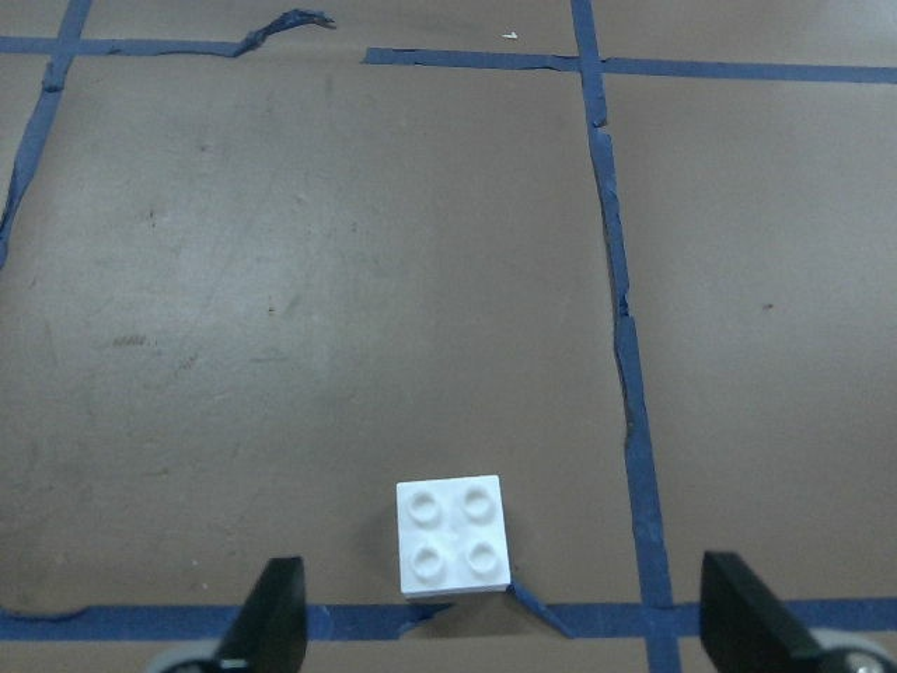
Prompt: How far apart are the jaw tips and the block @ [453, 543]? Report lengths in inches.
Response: 1.3 in

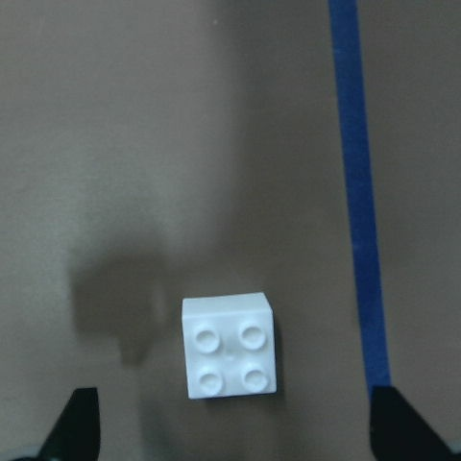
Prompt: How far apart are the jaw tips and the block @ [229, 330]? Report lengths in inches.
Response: 0.9 in

